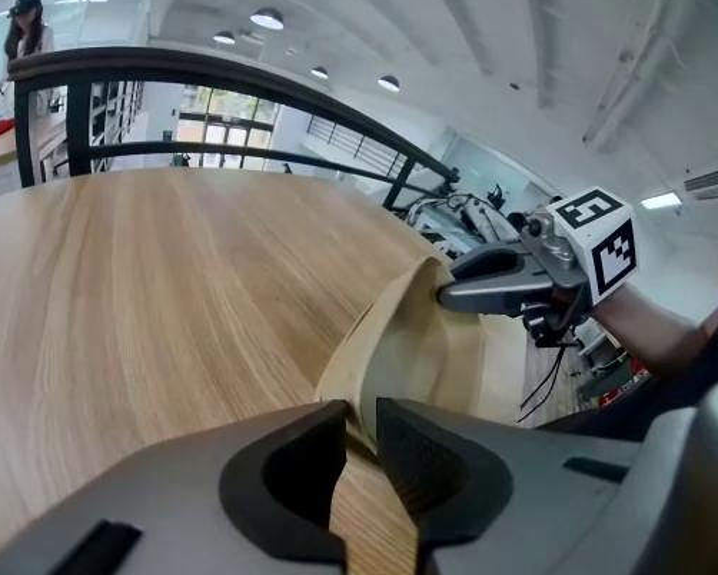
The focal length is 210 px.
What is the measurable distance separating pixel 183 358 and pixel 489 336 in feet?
1.55

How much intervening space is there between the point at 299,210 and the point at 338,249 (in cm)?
14.3

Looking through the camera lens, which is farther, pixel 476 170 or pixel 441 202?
pixel 476 170

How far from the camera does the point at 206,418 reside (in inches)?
5.03

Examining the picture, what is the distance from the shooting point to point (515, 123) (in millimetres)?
3498

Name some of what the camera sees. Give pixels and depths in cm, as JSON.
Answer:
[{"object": "wall", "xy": [481, 166], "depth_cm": 477.6}]

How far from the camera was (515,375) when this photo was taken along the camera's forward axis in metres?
0.33

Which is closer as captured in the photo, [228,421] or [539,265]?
[228,421]

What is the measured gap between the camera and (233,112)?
16.915ft

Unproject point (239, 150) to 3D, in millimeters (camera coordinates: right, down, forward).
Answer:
(-378, -435, 575)

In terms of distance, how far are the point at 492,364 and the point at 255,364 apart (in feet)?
1.18

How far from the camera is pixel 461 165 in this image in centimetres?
505.2

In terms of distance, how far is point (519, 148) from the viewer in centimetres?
372.5

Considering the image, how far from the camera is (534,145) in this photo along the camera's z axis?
3.48m

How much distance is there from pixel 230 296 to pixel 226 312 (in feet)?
0.07

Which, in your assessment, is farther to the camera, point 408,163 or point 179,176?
point 408,163

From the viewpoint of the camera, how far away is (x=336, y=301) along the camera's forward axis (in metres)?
0.29

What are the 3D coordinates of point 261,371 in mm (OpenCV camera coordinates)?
(-87, 74, 176)
